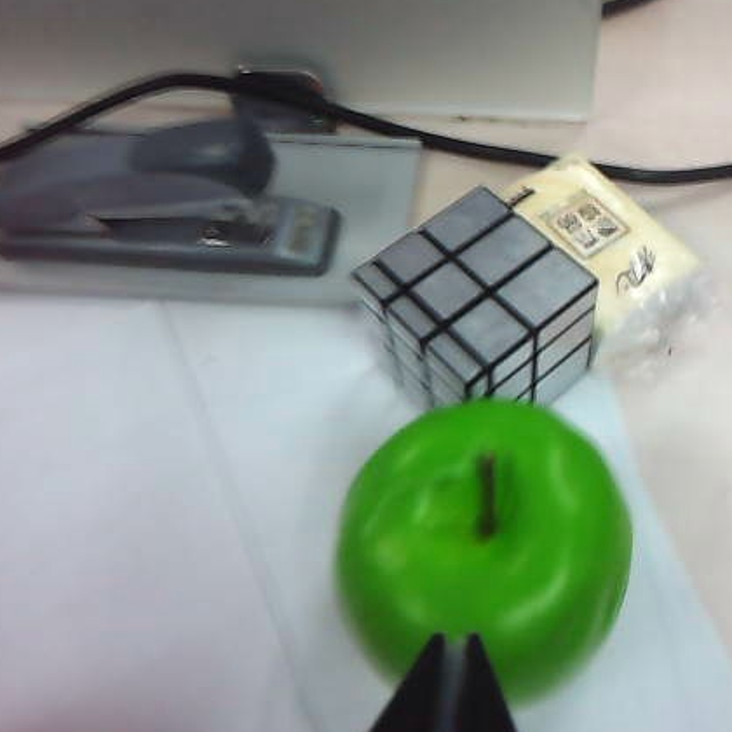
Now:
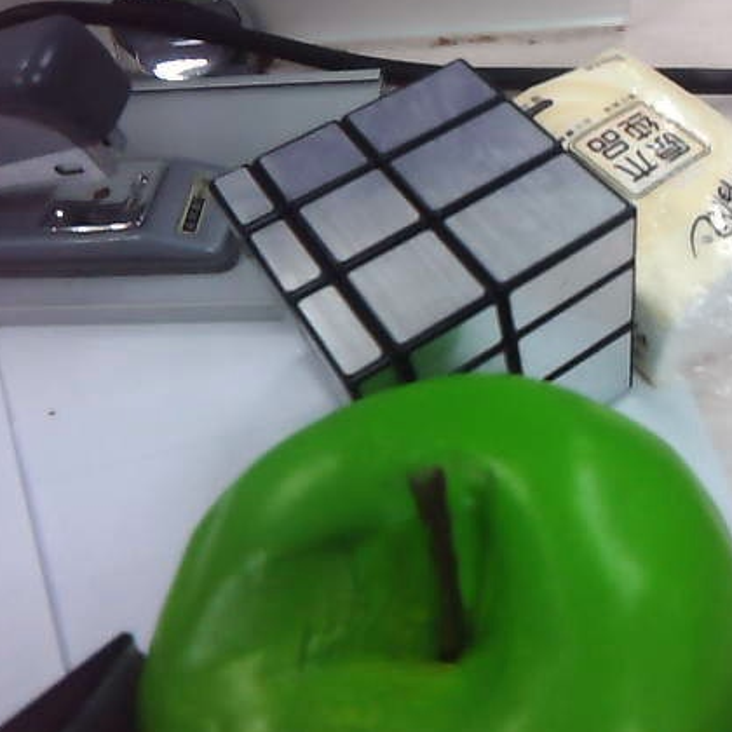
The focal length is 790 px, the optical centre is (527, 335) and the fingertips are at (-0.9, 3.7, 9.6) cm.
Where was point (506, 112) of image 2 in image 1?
[517, 223]
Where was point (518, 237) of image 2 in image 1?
[537, 299]
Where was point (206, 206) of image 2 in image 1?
[309, 232]
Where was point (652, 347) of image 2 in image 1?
[593, 348]
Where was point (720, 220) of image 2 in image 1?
[633, 275]
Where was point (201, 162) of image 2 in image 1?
[303, 201]
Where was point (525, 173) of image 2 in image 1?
[534, 261]
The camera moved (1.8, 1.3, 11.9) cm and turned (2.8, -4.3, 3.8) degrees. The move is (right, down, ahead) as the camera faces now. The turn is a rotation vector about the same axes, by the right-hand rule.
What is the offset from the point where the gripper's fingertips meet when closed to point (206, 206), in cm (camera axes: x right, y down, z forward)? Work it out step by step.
In image 1: (309, 232)
Lens distortion: small
Corrected for the turn = (309, 232) rotated by (-2.8, 4.3, -3.8) degrees = (368, 285)
Shift in x = 368 − 206 = 162 px
Pixels from centre = 368 − 527 = -159 px
Depth = (focal length × move right − pixels from centre × move ahead) / shift = (790 × 1.8 − (-159) × 11.9) / 162 = (1422 − (-1892.1)) / 162 = 3314.1 / 162 = 20.5 cm
Right of the camera = (x − centre x) × depth / focal length = (206 − 527) × 20.5 / 790 = -8.3 cm
Down from the camera = (y − centre y) × depth / focal length = (206 − 335) × 20.5 / 790 = -3.3 cm
Offset = (right, down, depth) − fingertips = (-8.3, -3.3, 20.5) − (-0.9, 3.7, 9.6) = (-7.4, -7.0, 10.9) cm
Between the fingers? no
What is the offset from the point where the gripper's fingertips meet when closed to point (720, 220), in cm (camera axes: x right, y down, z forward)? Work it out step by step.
In image 1: (633, 275)
Lens distortion: small
Corrected for the turn = (633, 275) rotated by (-2.8, 4.3, -3.8) degrees = (691, 304)
Shift in y = 304 − 220 = 84 px
Pixels from centre = 304 − 335 = -31 px
Depth = (focal length × move down − pixels from centre × move ahead) / shift = (790 × 1.3 − (-31) × 11.9) / 84 = (1027 − (-368.9)) / 84 = 1395.9 / 84 = 16.6 cm
Right of the camera = (x − centre x) × depth / focal length = (720 − 527) × 16.6 / 790 = 4.1 cm
Down from the camera = (y − centre y) × depth / focal length = (220 − 335) × 16.6 / 790 = -2.4 cm
Offset = (right, down, depth) − fingertips = (4.1, -2.4, 16.6) − (-0.9, 3.7, 9.6) = (5.0, -6.1, 7.0) cm
Between the fingers? no
